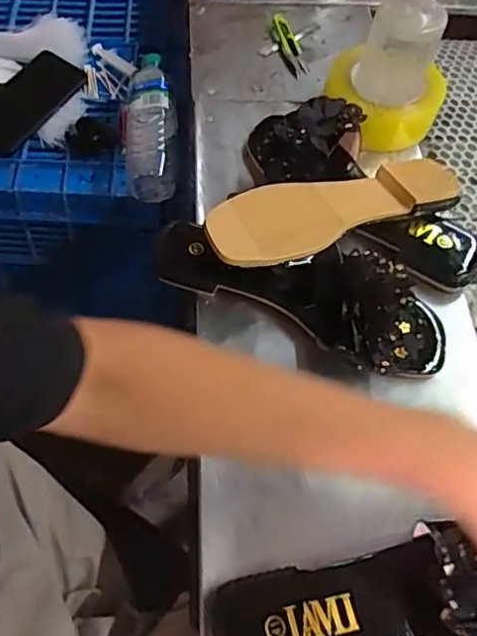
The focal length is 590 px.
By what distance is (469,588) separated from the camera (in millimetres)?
408

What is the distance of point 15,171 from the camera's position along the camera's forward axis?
70.2 cm

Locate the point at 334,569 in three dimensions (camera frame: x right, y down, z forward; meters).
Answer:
(0.060, 0.162, 0.430)

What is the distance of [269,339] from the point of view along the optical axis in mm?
523

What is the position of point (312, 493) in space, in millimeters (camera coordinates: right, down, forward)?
(50, 122, 461)

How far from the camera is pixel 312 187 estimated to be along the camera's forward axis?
547 millimetres

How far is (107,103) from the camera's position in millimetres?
773

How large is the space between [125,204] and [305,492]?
42.6 cm

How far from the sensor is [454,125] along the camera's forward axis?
2.356 feet

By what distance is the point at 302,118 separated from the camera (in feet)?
1.843

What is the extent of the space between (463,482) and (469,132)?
0.503m

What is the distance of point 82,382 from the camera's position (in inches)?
13.44

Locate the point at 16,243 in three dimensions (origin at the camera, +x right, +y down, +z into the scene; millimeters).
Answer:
(-312, -111, 777)

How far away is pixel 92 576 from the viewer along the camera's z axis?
1.688 ft

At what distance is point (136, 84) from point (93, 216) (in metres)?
0.180
